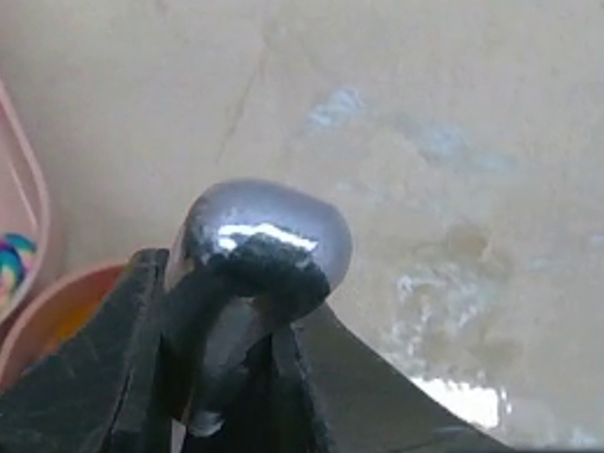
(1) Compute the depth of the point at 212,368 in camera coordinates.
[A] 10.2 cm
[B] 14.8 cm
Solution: A
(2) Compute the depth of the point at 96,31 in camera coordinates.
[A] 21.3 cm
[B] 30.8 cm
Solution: B
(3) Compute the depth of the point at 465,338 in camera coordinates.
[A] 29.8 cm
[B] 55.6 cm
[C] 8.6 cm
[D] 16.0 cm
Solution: A
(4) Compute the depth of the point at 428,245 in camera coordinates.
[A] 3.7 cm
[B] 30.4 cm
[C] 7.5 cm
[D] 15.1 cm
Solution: B
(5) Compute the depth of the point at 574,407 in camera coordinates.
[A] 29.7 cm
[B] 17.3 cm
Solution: A
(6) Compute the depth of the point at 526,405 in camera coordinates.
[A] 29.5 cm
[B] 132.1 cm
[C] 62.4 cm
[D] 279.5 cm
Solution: A
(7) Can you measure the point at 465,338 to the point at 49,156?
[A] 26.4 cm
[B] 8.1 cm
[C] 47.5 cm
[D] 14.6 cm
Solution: D
